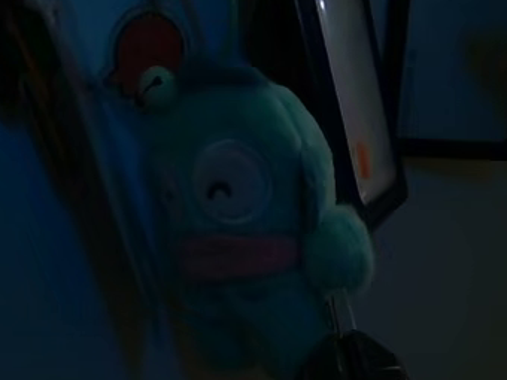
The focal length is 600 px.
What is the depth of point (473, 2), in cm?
24.4
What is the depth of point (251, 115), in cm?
16.8
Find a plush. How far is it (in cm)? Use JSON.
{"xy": [246, 228], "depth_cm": 17.4}
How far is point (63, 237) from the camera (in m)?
0.192
